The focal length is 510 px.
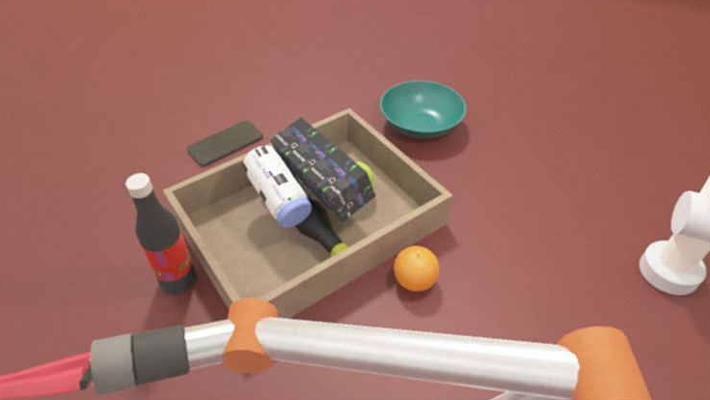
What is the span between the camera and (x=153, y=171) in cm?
101.7

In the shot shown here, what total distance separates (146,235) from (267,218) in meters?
0.255

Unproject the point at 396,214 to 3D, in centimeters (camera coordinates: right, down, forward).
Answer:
(7.6, 2.5, 94.2)

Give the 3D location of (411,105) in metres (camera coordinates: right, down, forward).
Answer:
(0.126, -0.211, 1.152)

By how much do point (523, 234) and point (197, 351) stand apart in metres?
0.603

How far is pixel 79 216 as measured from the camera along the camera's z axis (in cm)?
93.3

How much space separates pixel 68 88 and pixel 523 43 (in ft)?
3.798

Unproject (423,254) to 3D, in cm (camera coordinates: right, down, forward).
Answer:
(10.5, 8.4, 80.4)

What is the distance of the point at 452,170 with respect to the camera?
3.365 ft

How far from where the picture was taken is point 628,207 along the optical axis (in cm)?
96.3

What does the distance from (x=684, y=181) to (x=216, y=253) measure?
888 mm

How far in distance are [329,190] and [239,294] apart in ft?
0.725

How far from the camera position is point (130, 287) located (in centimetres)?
83.1

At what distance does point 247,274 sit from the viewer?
0.847 metres

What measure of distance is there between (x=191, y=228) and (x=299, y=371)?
28.4cm

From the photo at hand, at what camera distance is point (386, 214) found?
0.942 meters

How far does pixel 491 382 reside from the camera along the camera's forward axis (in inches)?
18.45

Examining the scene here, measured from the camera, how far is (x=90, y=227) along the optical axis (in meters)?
0.916
